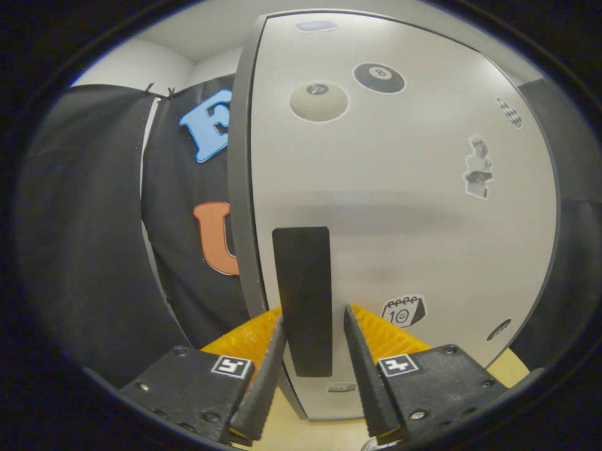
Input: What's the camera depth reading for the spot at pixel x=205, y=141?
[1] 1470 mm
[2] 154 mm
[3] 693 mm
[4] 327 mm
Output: [3] 693 mm
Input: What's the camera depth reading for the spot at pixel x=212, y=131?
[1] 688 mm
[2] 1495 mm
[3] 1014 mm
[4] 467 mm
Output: [1] 688 mm
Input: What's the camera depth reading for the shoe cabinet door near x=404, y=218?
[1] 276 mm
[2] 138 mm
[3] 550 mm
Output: [2] 138 mm
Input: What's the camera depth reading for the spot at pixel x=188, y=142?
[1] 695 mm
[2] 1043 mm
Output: [1] 695 mm
